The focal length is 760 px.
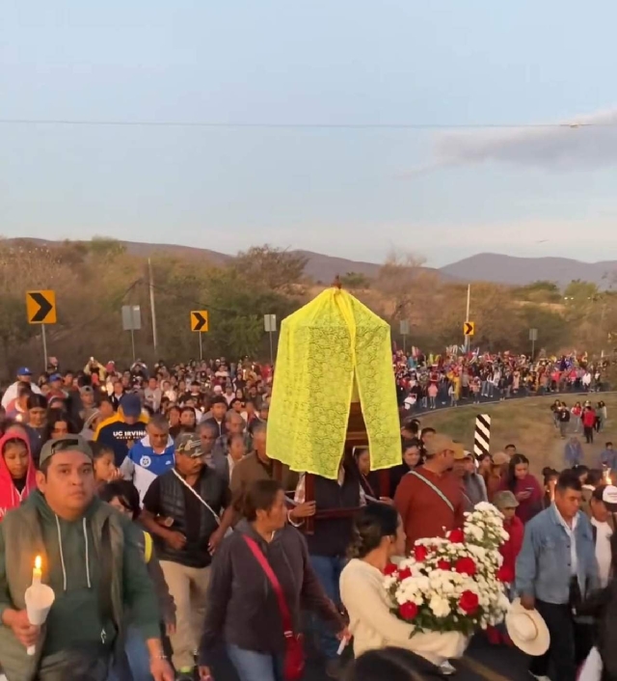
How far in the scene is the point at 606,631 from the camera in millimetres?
2230

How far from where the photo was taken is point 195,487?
17.4ft

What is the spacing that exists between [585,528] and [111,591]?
11.3 feet

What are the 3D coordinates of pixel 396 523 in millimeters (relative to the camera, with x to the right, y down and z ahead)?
(425, 880, 3660)

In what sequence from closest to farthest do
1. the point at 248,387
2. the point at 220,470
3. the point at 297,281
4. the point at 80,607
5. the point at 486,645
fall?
the point at 80,607, the point at 486,645, the point at 220,470, the point at 248,387, the point at 297,281

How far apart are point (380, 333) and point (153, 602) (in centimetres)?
284

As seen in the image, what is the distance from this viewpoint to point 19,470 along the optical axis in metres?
5.32

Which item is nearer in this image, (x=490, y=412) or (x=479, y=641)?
(x=479, y=641)

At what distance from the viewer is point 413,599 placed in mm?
3107

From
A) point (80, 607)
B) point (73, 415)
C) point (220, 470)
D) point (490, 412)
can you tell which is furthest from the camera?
point (490, 412)

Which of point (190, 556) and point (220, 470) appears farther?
point (220, 470)

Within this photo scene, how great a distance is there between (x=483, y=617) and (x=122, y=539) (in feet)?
5.04

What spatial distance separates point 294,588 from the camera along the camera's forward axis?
3.98 m

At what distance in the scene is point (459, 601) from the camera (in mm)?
3127

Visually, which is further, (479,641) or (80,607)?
(479,641)

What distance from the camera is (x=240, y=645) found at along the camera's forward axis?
3893 mm

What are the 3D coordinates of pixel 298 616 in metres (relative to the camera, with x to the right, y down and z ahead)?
(-0.05, 1.47, 4.03)

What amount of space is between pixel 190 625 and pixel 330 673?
1052 mm

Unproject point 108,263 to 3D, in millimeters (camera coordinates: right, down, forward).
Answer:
(-15095, -5783, 57312)

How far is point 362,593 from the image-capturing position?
3336 mm

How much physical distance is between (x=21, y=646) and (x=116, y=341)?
44899mm

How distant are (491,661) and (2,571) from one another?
4.26 m

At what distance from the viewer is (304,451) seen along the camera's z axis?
17.6 ft
